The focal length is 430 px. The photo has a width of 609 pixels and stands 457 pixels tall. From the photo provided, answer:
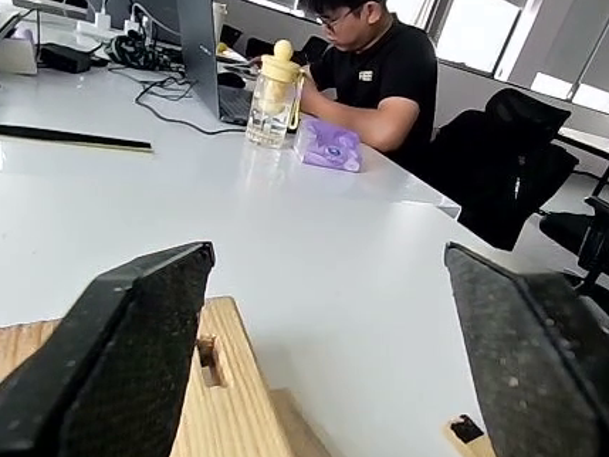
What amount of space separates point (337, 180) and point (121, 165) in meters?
0.350

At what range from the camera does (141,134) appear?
2.263 ft

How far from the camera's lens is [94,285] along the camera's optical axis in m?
0.072

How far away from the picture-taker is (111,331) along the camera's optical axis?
6.3 centimetres

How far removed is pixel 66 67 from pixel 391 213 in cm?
70.9

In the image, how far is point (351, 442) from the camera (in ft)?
0.937

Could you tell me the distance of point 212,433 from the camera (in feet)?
0.633

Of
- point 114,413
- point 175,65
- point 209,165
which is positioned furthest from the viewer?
point 175,65

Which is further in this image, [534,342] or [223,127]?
[223,127]

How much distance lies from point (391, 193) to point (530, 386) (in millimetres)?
731

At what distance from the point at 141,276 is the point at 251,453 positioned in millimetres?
144

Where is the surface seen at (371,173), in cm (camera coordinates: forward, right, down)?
(84.2, 13.2, -10.8)

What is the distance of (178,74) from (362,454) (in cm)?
108.0

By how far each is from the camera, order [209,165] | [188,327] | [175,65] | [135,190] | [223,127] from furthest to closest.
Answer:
[175,65]
[223,127]
[209,165]
[135,190]
[188,327]

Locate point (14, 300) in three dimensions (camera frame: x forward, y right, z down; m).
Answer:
(0.317, -0.208, 0.051)

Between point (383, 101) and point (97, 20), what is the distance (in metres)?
0.850

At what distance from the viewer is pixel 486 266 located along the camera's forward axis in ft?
0.258

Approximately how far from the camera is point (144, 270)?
77 mm

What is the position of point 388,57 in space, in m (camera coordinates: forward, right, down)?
(1.090, 0.215, -0.437)

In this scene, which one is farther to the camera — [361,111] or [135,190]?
[361,111]

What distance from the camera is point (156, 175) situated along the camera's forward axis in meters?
0.573

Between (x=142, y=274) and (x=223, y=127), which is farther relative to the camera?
(x=223, y=127)

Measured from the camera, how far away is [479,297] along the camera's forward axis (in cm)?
8.1
